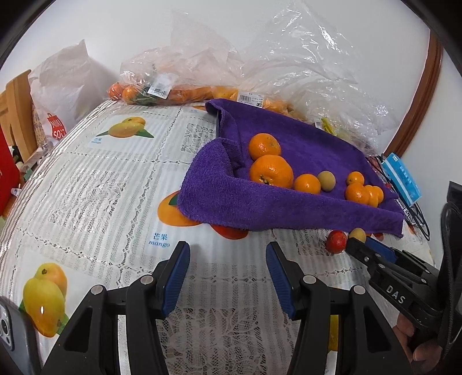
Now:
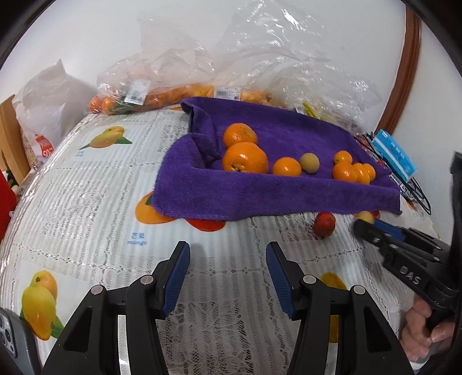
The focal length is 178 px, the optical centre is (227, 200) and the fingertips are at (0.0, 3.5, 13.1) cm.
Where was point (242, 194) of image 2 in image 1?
[270, 207]
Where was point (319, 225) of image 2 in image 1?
[331, 242]
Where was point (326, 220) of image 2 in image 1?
[339, 238]
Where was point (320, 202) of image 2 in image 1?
[335, 220]
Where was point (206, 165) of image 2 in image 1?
[233, 172]
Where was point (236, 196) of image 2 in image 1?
[264, 208]
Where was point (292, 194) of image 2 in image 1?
[312, 211]
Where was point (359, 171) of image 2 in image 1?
[370, 193]
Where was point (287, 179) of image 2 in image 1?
[310, 197]
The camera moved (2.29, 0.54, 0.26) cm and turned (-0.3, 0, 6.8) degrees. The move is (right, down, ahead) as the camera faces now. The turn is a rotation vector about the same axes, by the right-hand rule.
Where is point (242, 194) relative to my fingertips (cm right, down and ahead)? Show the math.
Same point in image 1: (270, 207)
Lens distortion: small
With the camera's turn undone = (270, 207) rotated by (0.3, 0, -6.8) degrees = (270, 201)
Disparity in x = 270 - 242 = 28 px
Pixels from centre = 270 - 227 = 43 px
Depth = (focal length × move right - pixels from centre × move ahead) / disparity = (178 × 2.29 - 43 × 0.26) / 28 = (407.62 - 11.18) / 28 = 396.44 / 28 = 14.2 cm
Right of the camera = (x - centre x) × depth / focal length = (242 - 227) × 14.2 / 178 = 1.2 cm
Down from the camera = (y - centre y) × depth / focal length = (194 - 200) × 14.2 / 178 = -0.5 cm
Offset = (right, down, depth) - fingertips = (1.2, -0.5, 14.2) - (0.0, 3.5, 13.1) = (1.2, -4.0, 1.1) cm
Between the fingers? no
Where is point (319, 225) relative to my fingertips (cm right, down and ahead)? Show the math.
Same point in image 1: (331, 242)
Lens distortion: too large to triangulate
Depth ≈ 15.0 cm
Right of the camera ≈ 8.6 cm
Down from the camera ≈ 2.3 cm
Offset = (right, down, depth) - fingertips = (8.6, 2.3, 15.0) - (0.0, 3.5, 13.1) = (8.6, -1.2, 1.9) cm
Between the fingers? no
